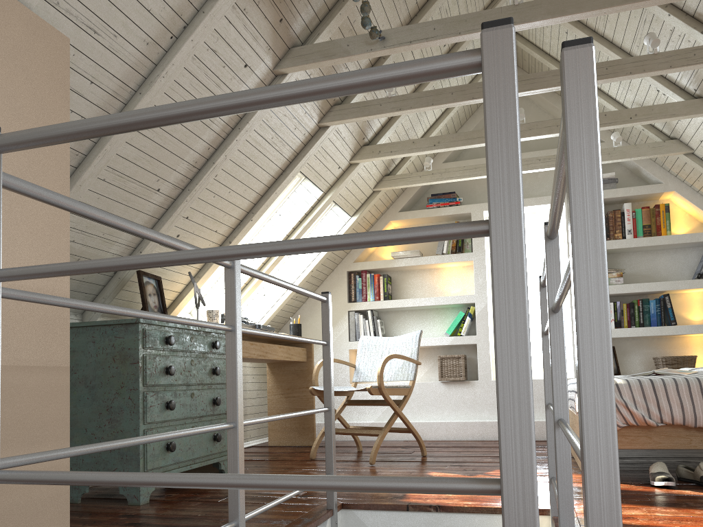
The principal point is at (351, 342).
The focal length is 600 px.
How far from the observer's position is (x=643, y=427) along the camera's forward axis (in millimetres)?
2679

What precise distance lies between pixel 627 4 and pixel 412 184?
2144 mm

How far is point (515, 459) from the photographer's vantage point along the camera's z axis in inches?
21.9

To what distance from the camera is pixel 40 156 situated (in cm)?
170

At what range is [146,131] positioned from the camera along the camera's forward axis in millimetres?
2421

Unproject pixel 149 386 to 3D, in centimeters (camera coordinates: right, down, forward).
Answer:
(-85, 19, 255)

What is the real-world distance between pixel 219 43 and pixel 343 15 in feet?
2.19

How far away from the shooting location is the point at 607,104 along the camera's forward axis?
4.08 metres

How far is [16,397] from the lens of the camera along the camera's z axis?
1583 millimetres

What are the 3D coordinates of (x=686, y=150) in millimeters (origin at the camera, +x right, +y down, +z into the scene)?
(2133, -1220, 3848)

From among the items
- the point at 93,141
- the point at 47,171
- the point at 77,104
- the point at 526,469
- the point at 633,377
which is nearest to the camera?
the point at 526,469

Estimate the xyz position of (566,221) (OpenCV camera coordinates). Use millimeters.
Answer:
(1619, -908, 4541)

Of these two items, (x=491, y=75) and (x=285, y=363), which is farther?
(x=285, y=363)

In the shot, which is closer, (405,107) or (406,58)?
(405,107)

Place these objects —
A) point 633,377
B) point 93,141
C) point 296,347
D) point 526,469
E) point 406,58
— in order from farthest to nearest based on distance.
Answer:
point 296,347 → point 406,58 → point 633,377 → point 93,141 → point 526,469

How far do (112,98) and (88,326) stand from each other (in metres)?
0.94

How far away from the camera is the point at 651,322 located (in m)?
4.37

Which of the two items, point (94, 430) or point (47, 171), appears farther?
point (94, 430)

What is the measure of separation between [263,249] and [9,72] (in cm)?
141

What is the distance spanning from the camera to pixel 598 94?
406 centimetres

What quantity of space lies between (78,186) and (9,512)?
4.27ft

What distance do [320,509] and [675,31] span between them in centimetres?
287

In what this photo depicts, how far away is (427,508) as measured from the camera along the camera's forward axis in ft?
7.49
